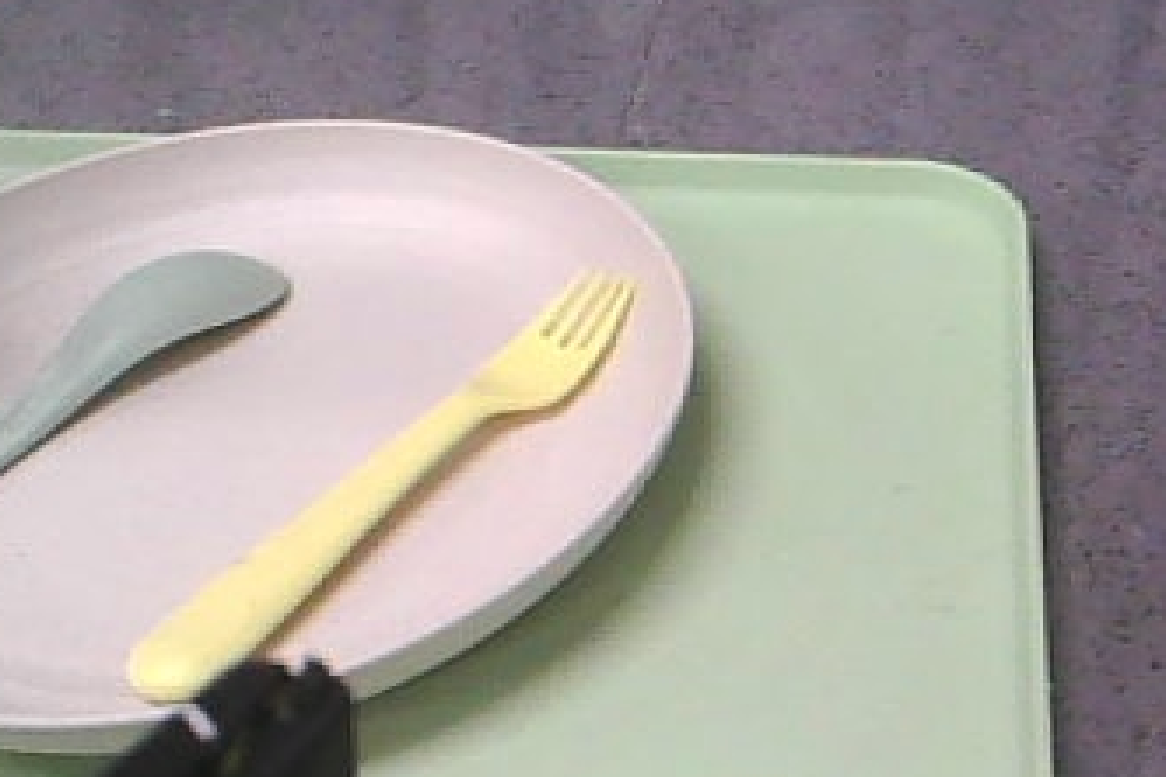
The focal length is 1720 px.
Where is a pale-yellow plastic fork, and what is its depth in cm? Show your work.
Pixel: (551, 358)
Endpoints: (141, 695), (631, 288)
Span in pixels = √((631 − 141)² + (695 − 288)²) = 637 px
Actual span ≈ 15.6 cm
Depth = focal length × actual span ÷ span in pixels = 1720 × 15.6 ÷ 637 = 42.1 cm
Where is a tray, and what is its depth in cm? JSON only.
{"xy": [768, 733], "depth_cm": 35.4}
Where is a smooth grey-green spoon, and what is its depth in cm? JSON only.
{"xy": [183, 295], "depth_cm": 45.7}
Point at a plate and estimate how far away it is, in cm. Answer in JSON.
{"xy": [418, 236], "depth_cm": 49.4}
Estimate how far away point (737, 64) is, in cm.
60.7
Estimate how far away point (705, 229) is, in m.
0.510
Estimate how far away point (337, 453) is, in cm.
42.7
